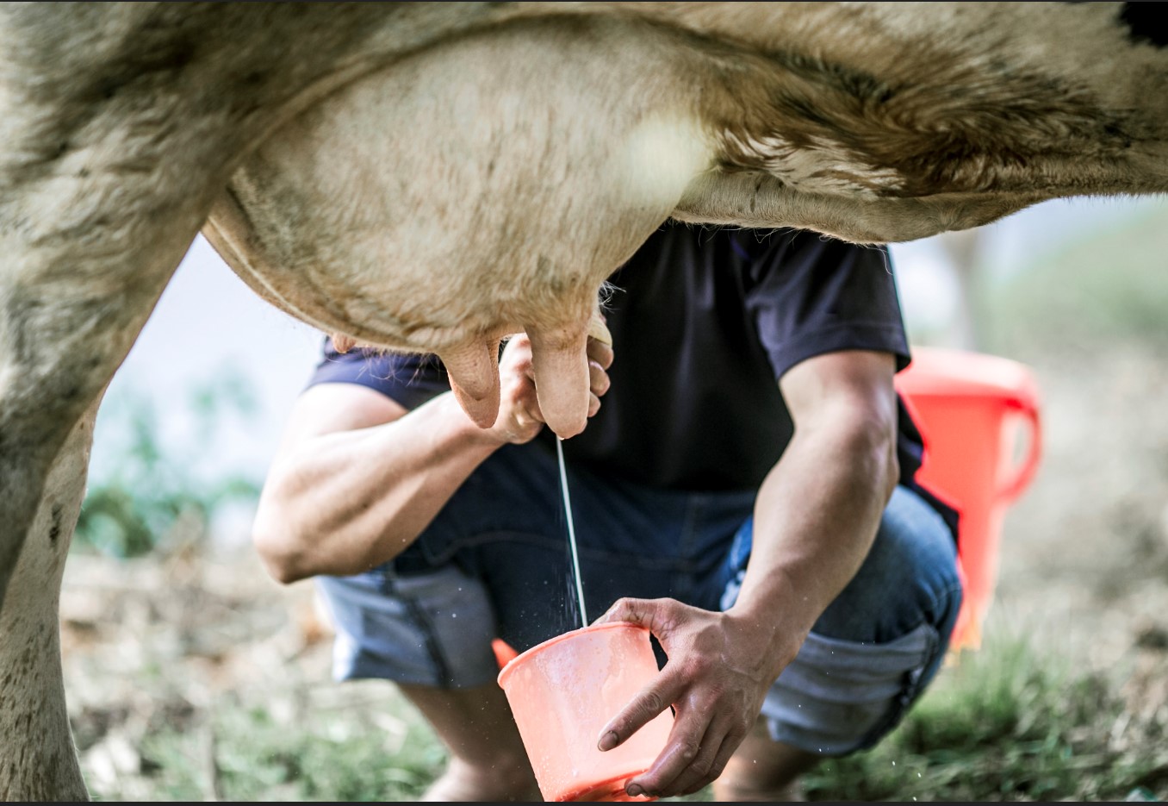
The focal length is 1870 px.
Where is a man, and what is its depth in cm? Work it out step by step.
Pixel: (658, 505)
Endpoints: (261, 552), (926, 493)
Size in pixels = sqrt((926 - 261)**2 + (552 - 493)**2) = 668 px
Actual size ~ 56.8 cm
Depth = focal length * actual size / size in pixels = 1870 * 56.8 / 668 = 159.0 cm
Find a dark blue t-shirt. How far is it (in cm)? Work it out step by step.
Pixel: (705, 353)
Endpoints: (312, 381), (896, 315)
Size in pixels = sqrt((896 - 312)**2 + (381 - 315)**2) = 588 px
Actual size ~ 50.7 cm
Depth = focal length * actual size / size in pixels = 1870 * 50.7 / 588 = 161.2 cm
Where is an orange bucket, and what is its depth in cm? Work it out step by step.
Pixel: (973, 457)
Endpoints: (968, 354), (980, 644)
Size in pixels = sqrt((980 - 968)**2 + (644 - 354)**2) = 290 px
Actual size ~ 32.1 cm
Depth = focal length * actual size / size in pixels = 1870 * 32.1 / 290 = 207.0 cm
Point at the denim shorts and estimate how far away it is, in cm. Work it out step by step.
Pixel: (645, 559)
Endpoints: (318, 578), (953, 621)
Size in pixels = sqrt((953 - 318)**2 + (621 - 578)**2) = 636 px
Actual size ~ 55.6 cm
Depth = focal length * actual size / size in pixels = 1870 * 55.6 / 636 = 163.5 cm
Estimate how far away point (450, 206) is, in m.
1.073
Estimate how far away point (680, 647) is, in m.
1.250
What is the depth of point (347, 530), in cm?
153.7
